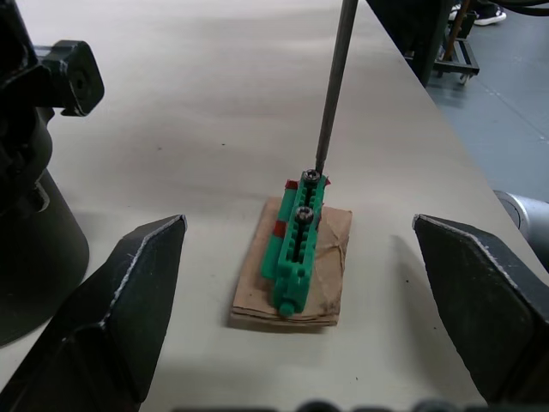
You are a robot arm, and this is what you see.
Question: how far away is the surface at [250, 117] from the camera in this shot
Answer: The surface at [250, 117] sits about 16.6 centimetres away.

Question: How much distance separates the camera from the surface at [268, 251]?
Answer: The camera is 10.1 centimetres from the surface at [268, 251].

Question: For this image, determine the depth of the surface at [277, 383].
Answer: Around 8.3 centimetres.

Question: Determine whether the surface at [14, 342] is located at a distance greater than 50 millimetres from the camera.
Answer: yep

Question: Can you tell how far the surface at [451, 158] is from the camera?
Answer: 14.8 centimetres.

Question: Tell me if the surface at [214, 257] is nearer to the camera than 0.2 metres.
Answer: yep

